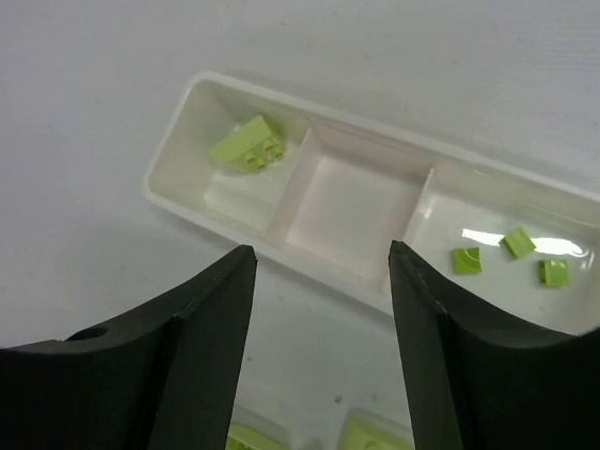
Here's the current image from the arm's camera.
Query: After a quarter turn to the left, which edge would the lime green lego brick near (465, 258) be closer to, the bottom or top?
Result: top
Query: Which of the gripper's sides, right or left, faces the square lime brick near (554, 274) from the wrist camera's view?
Result: right
